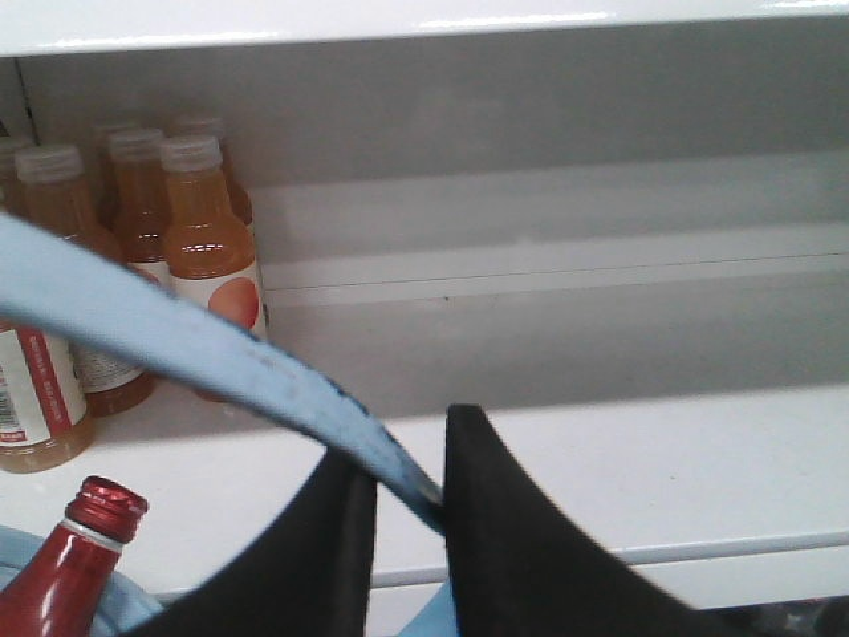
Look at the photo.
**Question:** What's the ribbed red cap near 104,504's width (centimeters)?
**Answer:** 2.7 centimeters

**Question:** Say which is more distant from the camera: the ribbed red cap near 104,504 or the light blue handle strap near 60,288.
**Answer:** the ribbed red cap

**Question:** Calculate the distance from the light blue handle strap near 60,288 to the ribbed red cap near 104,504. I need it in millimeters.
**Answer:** 239 millimeters

